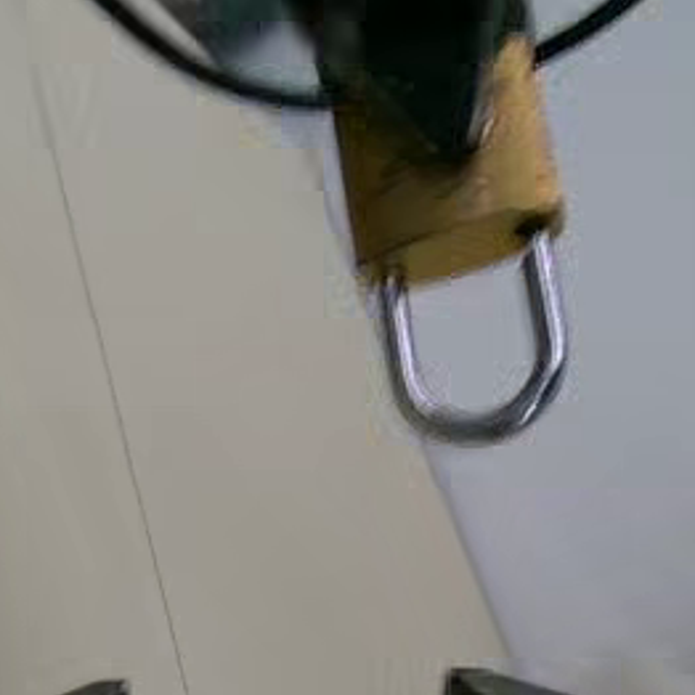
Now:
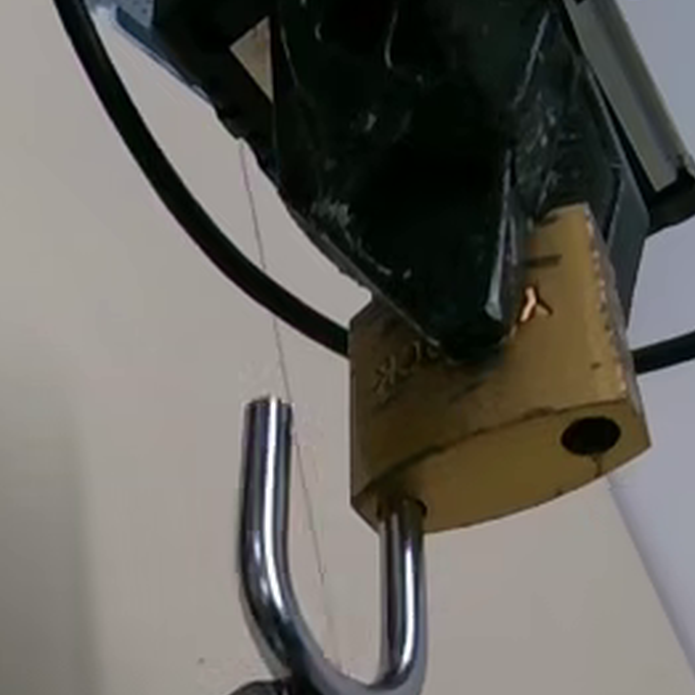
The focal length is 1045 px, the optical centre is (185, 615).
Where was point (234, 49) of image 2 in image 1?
out of view
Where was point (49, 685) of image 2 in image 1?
out of view
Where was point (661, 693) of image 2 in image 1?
[385, 444]
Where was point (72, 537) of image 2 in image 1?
out of view
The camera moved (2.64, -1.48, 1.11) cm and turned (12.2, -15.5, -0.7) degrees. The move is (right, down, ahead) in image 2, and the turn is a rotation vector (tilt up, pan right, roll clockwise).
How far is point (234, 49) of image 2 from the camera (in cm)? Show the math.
Match in image 1: out of view, so can't triangulate
Estimated depth ≈ 13.4 cm
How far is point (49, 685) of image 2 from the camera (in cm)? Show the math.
Match in image 1: out of view, so can't triangulate
Estimated depth ≈ 29.7 cm
